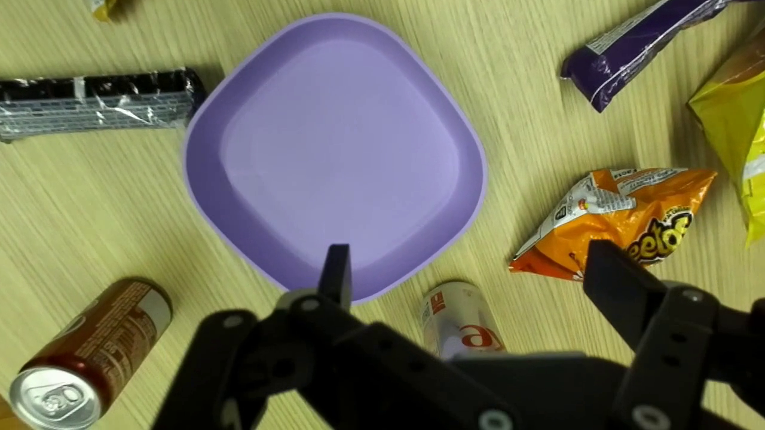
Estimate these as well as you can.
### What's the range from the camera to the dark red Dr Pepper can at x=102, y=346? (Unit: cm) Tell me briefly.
About 28.4 centimeters from the camera.

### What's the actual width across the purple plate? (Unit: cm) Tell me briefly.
18.4 centimeters wide.

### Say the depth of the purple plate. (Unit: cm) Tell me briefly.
31.9 centimeters from the camera.

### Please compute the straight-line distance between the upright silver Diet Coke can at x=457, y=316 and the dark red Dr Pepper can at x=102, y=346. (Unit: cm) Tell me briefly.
Somewhere around 23.7 centimeters.

